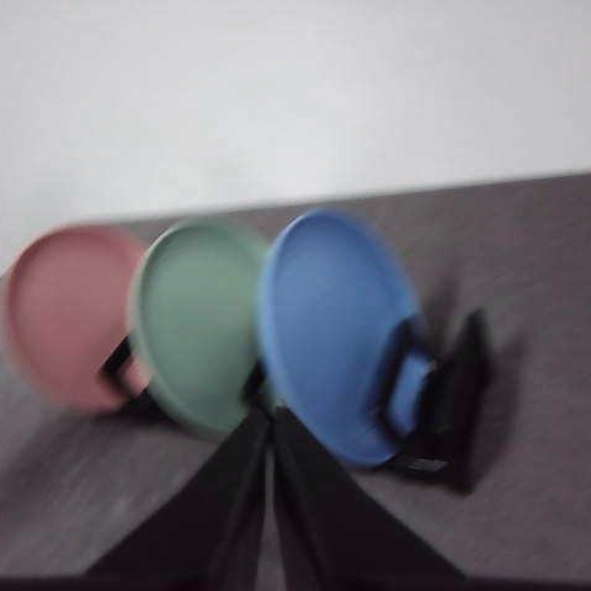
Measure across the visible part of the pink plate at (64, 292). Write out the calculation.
Physical size ~ 18.1 cm
Edges: (56, 401), (77, 227)
Apparent size = sqrt((77 - 56)**2 + (401 - 227)**2) = 175 px
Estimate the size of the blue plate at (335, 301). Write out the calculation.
Physical size ~ 19.2 cm
Edges: (321, 209), (362, 465)
Apparent size = sqrt((362 - 321)**2 + (465 - 209)**2) = 259 px
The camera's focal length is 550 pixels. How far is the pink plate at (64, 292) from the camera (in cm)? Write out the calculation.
Distance = focal length * physical size / apparent size = 550 * 18.1 / 175 = 56.9 cm
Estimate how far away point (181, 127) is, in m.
0.853
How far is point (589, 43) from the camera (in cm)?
57.4
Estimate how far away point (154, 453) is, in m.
0.547
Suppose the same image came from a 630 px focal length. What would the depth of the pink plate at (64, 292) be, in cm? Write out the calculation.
Distance = focal length * physical size / apparent size = 630 * 18.1 / 175 = 65.2 cm
